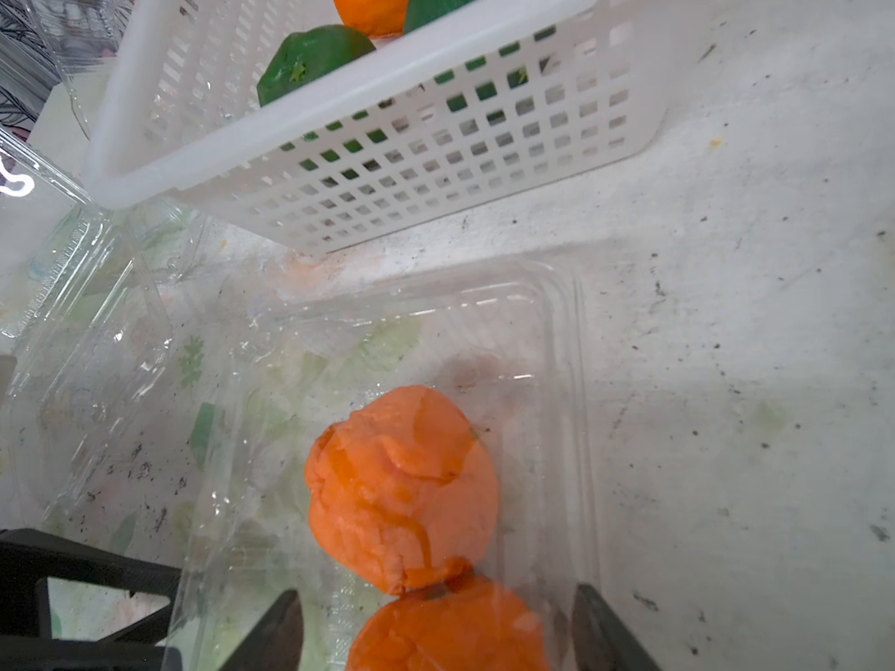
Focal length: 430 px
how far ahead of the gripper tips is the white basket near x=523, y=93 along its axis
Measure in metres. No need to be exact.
Roughly 0.11 metres.
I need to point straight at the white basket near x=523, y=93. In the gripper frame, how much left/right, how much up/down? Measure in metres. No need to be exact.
The gripper should go 0.03 metres right and 0.10 metres up.
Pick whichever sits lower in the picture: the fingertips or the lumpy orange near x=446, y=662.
The lumpy orange near x=446, y=662 is lower in the picture.
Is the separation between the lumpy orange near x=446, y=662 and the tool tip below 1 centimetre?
No.
